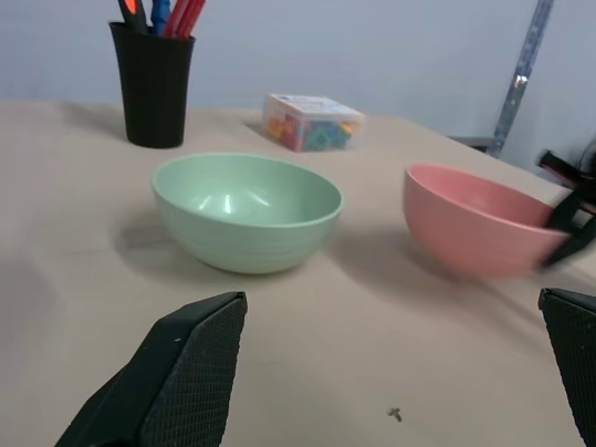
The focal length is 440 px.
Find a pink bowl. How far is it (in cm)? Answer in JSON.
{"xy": [478, 226], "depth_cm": 28.9}
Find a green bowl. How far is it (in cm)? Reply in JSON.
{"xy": [247, 212], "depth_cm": 35.7}
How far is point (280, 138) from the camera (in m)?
0.609
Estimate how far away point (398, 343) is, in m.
0.278
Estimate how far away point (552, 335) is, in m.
0.099
